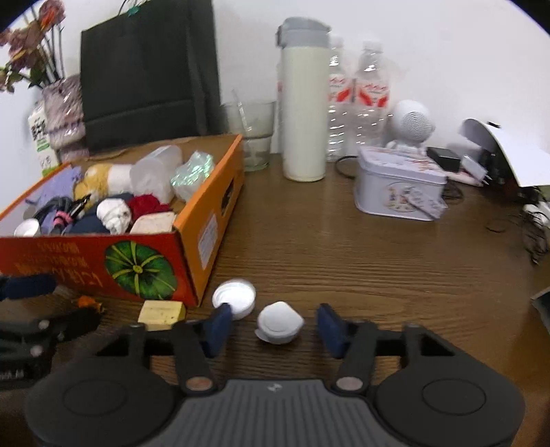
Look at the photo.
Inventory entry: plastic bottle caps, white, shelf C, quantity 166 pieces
**Question:** What's the distance from my viewpoint to pixel x=179, y=81? Tell me briefly.
**Answer:** About 29.6cm from the camera.

**Question:** The wooden desk seen at x=344, y=248 and pixel x=375, y=340: which one is nearer to the camera? Tell me briefly.
**Answer:** Pixel x=375, y=340 is in front.

**Question:** Distance of pixel x=295, y=134 from the lens? Tell me briefly.
**Answer:** Somewhere near 31.0cm.

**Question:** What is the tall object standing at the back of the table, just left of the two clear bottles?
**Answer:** It is a tall white flask-like bottle with a grey top.

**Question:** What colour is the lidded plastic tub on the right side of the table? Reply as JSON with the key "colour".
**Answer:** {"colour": "white"}

**Question:** Does pixel x=288, y=352 appear deeper in the image than pixel x=441, y=431? Write 1 for yes and 0 for no.
**Answer:** 1

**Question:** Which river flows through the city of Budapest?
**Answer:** The Danube

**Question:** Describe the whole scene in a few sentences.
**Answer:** A dark brown wooden table stands against a pale wall, with a cardboard box full of assorted items on the left. Bottles, a glass, a plastic tub and some small devices are lined up towards the back. Black gripper parts reach in from the bottom, near a couple of small white round objects.

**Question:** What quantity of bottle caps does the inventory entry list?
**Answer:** 166 pieces

